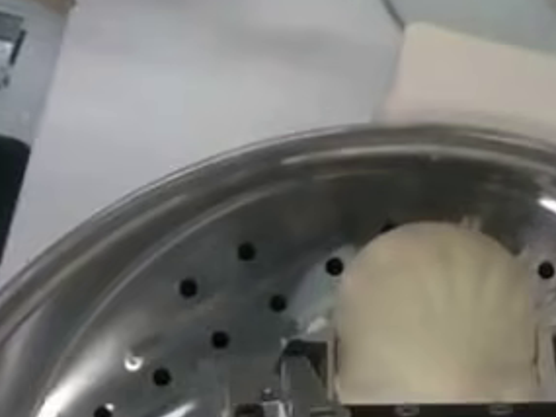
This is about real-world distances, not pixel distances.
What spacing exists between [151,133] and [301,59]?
10.2 centimetres

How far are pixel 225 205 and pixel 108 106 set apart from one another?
194 mm

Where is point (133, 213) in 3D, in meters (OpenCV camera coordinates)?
(-0.050, 0.002, 0.246)

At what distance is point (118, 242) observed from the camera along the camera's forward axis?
250 millimetres

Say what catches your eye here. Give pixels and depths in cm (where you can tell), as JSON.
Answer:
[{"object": "bun", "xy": [434, 310]}, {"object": "steamer wall", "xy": [133, 314], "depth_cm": 26.5}]

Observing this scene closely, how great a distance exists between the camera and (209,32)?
1.342 feet

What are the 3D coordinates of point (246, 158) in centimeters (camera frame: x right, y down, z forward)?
(-1.0, -1.8, 24.1)

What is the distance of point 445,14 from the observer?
384mm

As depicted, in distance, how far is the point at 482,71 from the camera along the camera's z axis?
0.627 ft

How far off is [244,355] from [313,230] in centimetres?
5.7

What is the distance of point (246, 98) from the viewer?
0.403 meters

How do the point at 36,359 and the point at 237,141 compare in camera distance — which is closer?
the point at 36,359

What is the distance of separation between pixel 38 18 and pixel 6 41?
5.7 centimetres

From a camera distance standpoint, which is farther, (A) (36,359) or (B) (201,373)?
(B) (201,373)

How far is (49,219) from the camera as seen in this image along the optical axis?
42.0 cm

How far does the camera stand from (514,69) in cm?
18.7

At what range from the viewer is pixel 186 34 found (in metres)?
0.412
